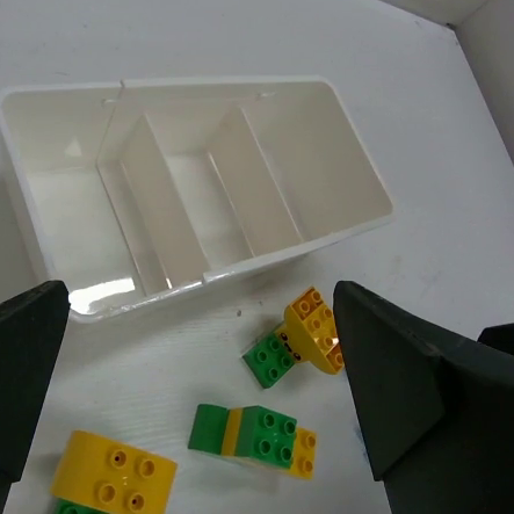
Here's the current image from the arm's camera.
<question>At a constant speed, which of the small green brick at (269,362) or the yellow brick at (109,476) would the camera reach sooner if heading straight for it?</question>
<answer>The yellow brick.</answer>
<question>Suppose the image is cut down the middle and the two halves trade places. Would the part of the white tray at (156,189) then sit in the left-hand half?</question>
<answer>No.</answer>
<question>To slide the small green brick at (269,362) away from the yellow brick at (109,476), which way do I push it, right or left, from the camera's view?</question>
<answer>Right.</answer>
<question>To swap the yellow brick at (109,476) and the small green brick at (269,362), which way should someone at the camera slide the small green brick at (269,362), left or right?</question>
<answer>Left.</answer>
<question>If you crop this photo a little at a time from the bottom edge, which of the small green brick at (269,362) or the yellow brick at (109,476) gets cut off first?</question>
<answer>The yellow brick.</answer>
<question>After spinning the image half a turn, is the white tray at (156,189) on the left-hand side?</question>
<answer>No.</answer>
